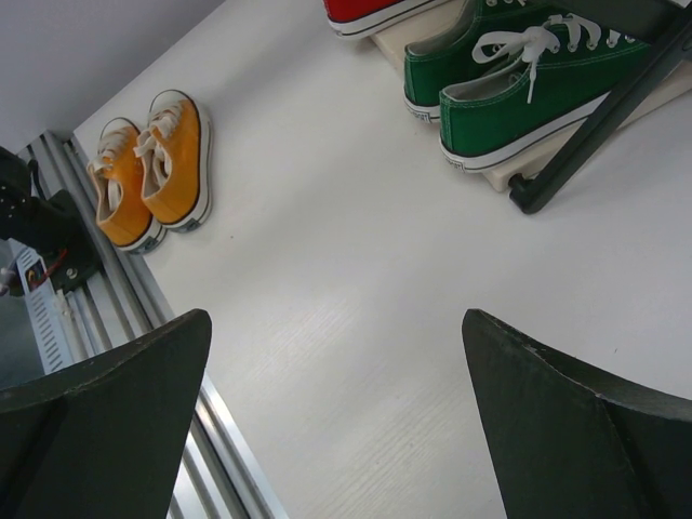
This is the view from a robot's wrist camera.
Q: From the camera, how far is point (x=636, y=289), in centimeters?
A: about 32.6 cm
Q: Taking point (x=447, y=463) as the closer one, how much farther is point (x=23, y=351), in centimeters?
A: about 21.2 cm
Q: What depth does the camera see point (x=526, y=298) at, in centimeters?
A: about 35.2 cm
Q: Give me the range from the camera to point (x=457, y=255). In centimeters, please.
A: about 39.0 cm
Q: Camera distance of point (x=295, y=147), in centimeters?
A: about 52.8 cm
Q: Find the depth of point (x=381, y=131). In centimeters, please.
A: about 49.0 cm
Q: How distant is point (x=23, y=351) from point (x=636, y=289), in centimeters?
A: about 67.3 cm
